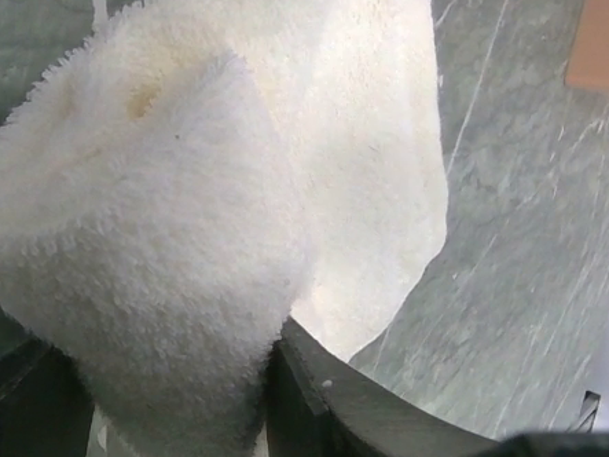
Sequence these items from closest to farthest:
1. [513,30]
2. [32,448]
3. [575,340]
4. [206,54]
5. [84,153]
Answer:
[32,448] → [84,153] → [206,54] → [513,30] → [575,340]

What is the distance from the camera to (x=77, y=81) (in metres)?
0.119

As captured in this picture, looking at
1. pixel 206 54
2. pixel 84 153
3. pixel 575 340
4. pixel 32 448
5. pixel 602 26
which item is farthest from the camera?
pixel 575 340

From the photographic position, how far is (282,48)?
0.143 meters

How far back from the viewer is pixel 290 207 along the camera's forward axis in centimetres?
12.0

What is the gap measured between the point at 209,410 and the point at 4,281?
5.0cm

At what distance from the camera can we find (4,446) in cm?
7.2

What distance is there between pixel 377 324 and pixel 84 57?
0.148 m

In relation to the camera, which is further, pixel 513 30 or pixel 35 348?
pixel 513 30

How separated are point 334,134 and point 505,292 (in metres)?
0.246

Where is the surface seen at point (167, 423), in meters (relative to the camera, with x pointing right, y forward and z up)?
(-0.029, 0.120, -0.041)

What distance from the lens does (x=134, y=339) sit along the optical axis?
0.105 metres

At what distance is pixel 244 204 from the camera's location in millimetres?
109

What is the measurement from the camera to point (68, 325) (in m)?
0.101

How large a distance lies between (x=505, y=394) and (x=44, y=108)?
1.335 ft

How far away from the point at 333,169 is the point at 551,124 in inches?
9.21

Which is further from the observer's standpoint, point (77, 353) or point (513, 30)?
point (513, 30)

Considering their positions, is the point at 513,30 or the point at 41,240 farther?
the point at 513,30

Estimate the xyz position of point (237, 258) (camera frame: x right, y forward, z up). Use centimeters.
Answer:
(-1.3, 10.8, -0.5)

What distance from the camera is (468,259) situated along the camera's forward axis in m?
0.327

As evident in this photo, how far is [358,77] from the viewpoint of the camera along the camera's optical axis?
6.89 inches

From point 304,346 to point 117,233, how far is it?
0.133ft

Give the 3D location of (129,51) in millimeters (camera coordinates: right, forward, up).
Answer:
(-37, 122, 38)
